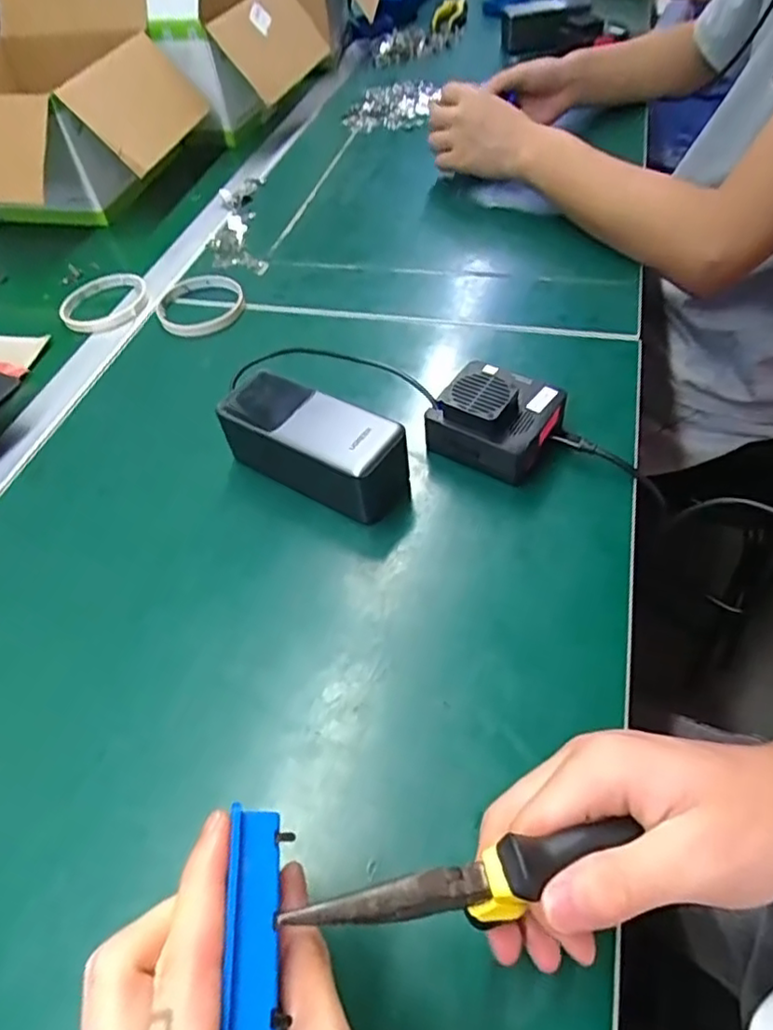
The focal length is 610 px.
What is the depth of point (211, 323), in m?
0.579
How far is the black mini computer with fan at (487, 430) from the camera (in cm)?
43.7
